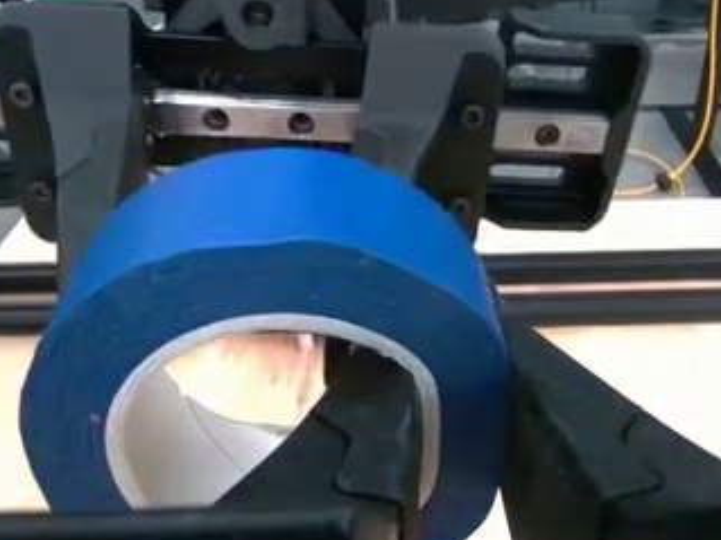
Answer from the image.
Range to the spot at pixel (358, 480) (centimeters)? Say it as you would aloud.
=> Six centimetres.
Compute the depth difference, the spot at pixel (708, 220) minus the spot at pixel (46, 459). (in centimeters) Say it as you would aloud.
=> Fifty-nine centimetres.
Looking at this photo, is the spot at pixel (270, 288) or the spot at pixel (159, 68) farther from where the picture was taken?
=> The spot at pixel (159, 68).
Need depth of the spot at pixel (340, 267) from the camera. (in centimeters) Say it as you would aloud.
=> Seven centimetres.
